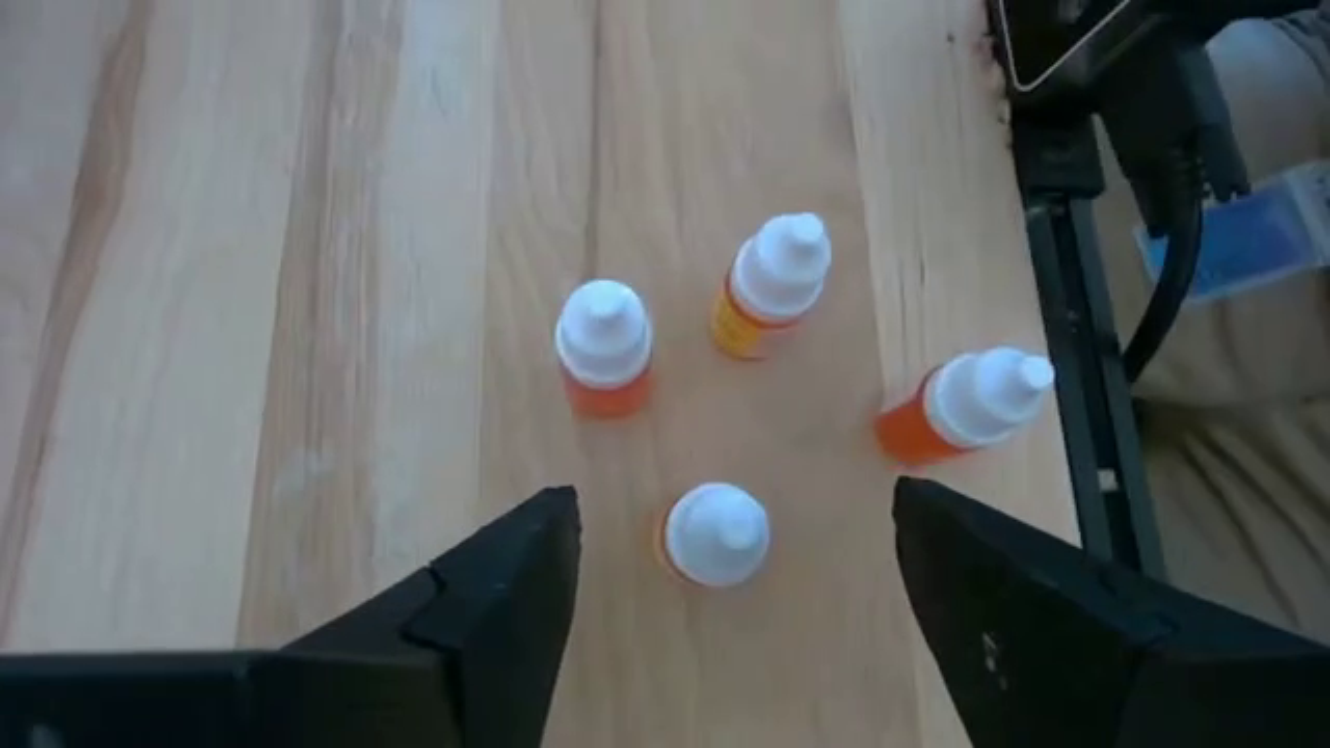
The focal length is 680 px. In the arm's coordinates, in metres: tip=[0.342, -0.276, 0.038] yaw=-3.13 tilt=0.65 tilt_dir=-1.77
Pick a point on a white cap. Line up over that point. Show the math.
White cap: pixel (717, 532)
Spot straight below the gripper: (732, 501)
Offset right in the picture: about -0.003 m
Offset up in the picture: about -0.005 m
Picture right, in the arm's axes = (cos(yaw), sin(yaw)) = (cos(-3.13), sin(-3.13)) = (-1.000, -0.012)
Picture up, in the arm's axes = (-sin(yaw), cos(yaw)) = (0.012, -1.000)
Move = offset right * picture right + offset up * picture up = -0.003 * (-1.000, -0.012) + (-0.005) * (0.012, -1.000) = (0.003, 0.005) m
New position = tip + move = (0.342, -0.276) + (0.003, 0.005) = (0.345, -0.271) m
Length of the move = sqrt(0.003^2 + 0.005^2) = 0.006 m
Lined up before the move (within 0.02 m)? 0.006 < 0.02, so yes
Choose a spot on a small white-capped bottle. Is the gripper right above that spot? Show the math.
Small white-capped bottle: pixel (782, 260)
Spot straight below the gripper: (732, 501)
Offset right in the picture: about 0.008 m
Offset up in the picture: about 0.041 m
Picture right, in the arm's axes = (cos(yaw), sin(yaw)) = (cos(-3.13), sin(-3.13)) = (-1.000, -0.012)
Picture up, in the arm's axes = (-sin(yaw), cos(yaw)) = (0.012, -1.000)
Move = offset right * picture right + offset up * picture up = 0.008 * (-1.000, -0.012) + 0.041 * (0.012, -1.000) = (-0.008, -0.041) m
New position = tip + move = (0.342, -0.276) + (-0.008, -0.041) = (0.334, -0.317) m
Length of the move = sqrt((-0.008)^2 + (-0.041)^2) = 0.042 m
Lined up (within 0.02 m)? 0.042 >= 0.02, so no
